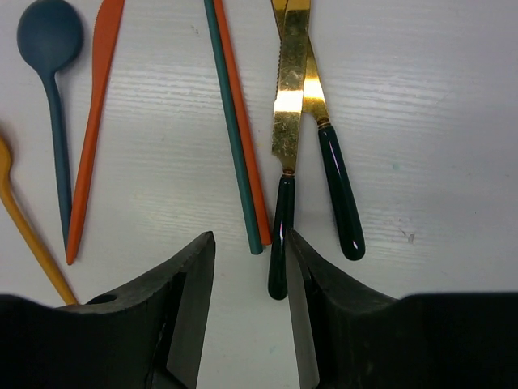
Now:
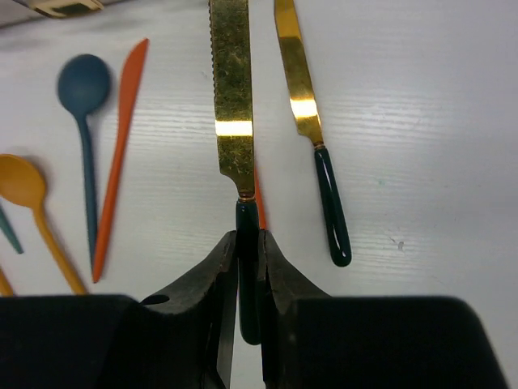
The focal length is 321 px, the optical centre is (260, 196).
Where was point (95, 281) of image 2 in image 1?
[69, 263]
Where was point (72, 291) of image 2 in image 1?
[44, 272]
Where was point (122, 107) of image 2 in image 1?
[97, 66]
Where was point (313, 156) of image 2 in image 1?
[317, 134]
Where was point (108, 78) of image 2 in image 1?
[80, 29]
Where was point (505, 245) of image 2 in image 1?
out of view
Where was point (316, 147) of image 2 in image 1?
[320, 125]
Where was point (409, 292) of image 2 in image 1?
[415, 288]
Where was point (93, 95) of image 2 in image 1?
[62, 49]
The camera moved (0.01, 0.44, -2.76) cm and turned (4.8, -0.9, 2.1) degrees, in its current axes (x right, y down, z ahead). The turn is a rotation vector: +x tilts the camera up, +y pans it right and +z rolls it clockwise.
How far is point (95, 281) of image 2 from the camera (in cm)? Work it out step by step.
Same point in image 1: (69, 263)
Lens distortion: small
With the camera's turn undone = (69, 263) rotated by (-4.8, 0.9, -2.1) degrees = (75, 298)
Parallax in x = 75 - 95 = -20 px
Pixels from centre = 75 - 260 = -185 px
Depth = (focal length × move right - pixels from centre × move ahead) / parallax = (321 × 0.01 - (-185) × (-2.76)) / (-20) = (3.21 - 510.6) / (-20) = -507.39 / (-20) = 25.4 cm
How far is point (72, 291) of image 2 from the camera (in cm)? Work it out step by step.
Same point in image 1: (44, 272)
Lens distortion: small
With the camera's turn undone = (44, 272) rotated by (-4.8, 0.9, -2.1) degrees = (49, 308)
Parallax in x = 49 - 72 = -23 px
Pixels from centre = 49 - 260 = -211 px
Depth = (focal length × move right - pixels from centre × move ahead) / parallax = (321 × 0.01 - (-211) × (-2.76)) / (-23) = (3.21 - 582.36) / (-23) = -579.15 / (-23) = 25.2 cm
